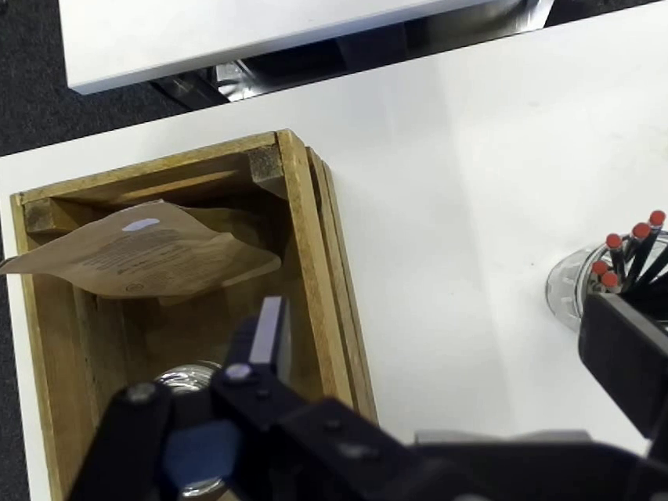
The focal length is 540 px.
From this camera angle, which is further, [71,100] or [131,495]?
[71,100]

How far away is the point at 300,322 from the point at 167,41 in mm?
299

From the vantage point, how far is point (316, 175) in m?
0.42

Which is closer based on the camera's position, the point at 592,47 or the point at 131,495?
the point at 131,495

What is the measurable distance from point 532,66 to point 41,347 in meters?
0.46

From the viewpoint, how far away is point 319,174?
1.409ft

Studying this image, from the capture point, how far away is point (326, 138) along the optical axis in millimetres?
498

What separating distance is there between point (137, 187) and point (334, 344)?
19.3 centimetres

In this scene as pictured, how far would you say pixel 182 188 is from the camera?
1.415 feet

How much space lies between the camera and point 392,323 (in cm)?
47.8

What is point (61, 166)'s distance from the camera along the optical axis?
54.5cm

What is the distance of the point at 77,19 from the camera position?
1.753 feet

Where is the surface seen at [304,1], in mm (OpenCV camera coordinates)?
(-27, -230, 492)

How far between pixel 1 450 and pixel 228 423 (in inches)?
63.86

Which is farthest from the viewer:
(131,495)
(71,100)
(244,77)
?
(71,100)

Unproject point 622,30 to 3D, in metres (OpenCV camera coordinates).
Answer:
(0.243, -0.186, 0.455)

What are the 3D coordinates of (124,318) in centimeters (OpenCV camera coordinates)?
(-19.4, 6.2, 49.3)

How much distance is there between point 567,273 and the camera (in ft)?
1.22

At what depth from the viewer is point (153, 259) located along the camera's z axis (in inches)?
15.65

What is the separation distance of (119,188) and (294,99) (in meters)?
0.19

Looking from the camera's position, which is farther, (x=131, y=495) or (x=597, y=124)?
(x=597, y=124)

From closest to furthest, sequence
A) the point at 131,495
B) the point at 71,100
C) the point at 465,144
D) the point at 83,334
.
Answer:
the point at 131,495 < the point at 83,334 < the point at 465,144 < the point at 71,100

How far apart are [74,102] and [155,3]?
3.414ft
